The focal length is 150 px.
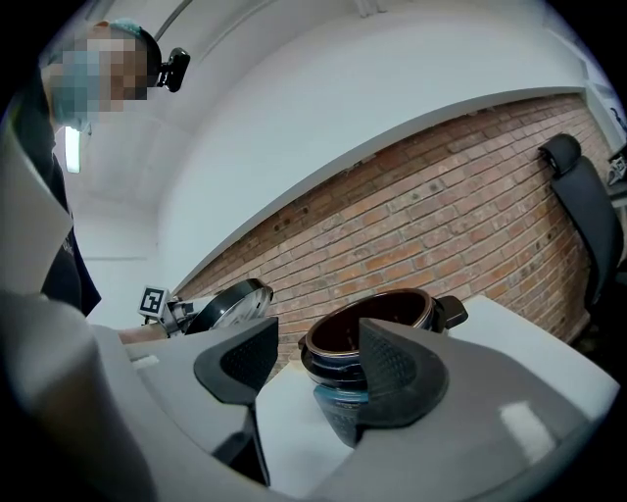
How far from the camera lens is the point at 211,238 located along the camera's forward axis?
843 millimetres

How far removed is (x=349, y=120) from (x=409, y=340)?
682 millimetres

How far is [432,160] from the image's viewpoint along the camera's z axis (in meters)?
0.45

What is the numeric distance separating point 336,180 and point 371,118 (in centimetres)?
29.5

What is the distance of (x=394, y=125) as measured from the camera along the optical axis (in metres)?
0.39

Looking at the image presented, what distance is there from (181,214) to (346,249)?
1570 millimetres

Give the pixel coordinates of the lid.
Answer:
[230,303]

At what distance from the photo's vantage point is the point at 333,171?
0.56 metres

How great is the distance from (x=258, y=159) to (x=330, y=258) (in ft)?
2.02

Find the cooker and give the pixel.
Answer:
[338,369]

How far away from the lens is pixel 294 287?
720mm

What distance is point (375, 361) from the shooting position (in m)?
0.07

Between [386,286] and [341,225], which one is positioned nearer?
[386,286]

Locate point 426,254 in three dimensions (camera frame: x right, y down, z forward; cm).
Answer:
(41.0, 2.6, 47.2)

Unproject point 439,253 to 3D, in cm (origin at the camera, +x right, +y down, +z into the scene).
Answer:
(45.5, 2.2, 45.1)

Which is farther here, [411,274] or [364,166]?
[364,166]

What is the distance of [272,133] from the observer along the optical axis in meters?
0.63

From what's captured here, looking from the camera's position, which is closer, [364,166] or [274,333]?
[274,333]

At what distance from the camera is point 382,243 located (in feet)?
1.79
